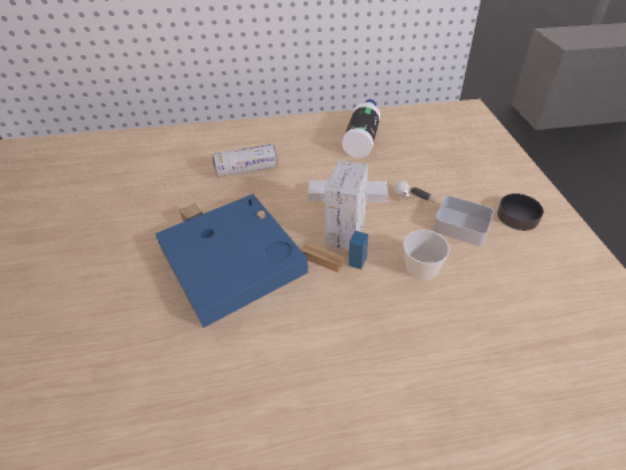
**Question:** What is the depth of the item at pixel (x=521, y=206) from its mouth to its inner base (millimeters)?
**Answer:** Roughly 21 mm.

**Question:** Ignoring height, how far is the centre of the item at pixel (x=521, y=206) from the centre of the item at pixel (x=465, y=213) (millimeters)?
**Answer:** Roughly 121 mm.

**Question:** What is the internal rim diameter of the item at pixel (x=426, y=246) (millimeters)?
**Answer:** Roughly 72 mm.

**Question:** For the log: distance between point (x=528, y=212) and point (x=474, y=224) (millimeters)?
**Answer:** Roughly 118 mm.

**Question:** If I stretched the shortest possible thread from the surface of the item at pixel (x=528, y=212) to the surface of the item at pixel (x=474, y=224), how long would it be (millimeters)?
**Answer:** Roughly 23 mm.

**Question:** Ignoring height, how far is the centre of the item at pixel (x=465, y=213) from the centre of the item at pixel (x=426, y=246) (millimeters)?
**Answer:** Roughly 137 mm.

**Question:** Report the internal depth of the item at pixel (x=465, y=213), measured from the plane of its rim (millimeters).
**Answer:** Roughly 31 mm.

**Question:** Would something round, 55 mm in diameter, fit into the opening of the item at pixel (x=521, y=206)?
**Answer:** Yes.

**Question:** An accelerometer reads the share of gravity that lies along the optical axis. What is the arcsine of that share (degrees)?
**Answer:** Roughly 46 degrees.

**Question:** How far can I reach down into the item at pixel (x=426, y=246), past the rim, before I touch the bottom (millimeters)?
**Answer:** Roughly 50 mm.

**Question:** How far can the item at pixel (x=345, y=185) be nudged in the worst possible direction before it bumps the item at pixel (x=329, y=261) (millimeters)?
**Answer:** Roughly 25 mm.

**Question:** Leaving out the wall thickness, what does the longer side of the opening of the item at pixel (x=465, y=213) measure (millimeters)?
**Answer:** Roughly 93 mm.

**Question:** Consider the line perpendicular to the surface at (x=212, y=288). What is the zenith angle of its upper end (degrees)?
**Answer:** Roughly 0 degrees.

